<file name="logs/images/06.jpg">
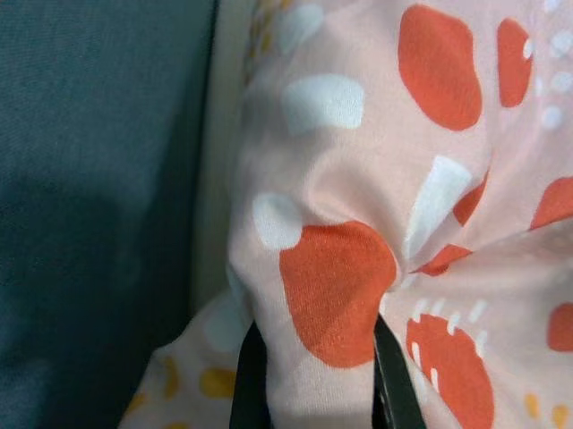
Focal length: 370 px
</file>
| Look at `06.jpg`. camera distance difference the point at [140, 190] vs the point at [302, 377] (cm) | 14 |
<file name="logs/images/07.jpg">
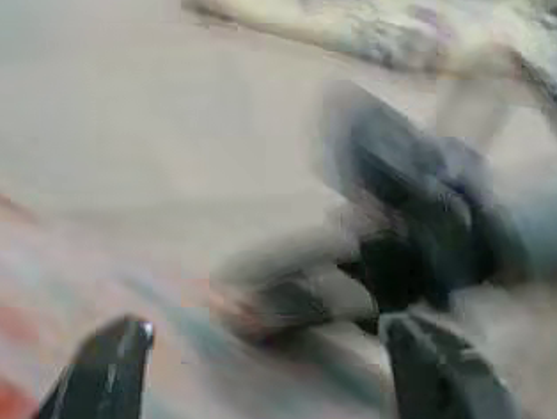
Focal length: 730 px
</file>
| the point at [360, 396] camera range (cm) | 37 |
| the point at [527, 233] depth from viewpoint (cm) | 37 |
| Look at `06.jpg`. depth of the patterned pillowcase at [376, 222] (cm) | 8 |
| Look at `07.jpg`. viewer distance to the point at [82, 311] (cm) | 39 |
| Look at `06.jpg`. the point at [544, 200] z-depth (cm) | 13 |
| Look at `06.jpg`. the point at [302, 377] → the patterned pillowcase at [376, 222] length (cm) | 4 |
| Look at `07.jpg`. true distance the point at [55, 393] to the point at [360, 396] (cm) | 30 |
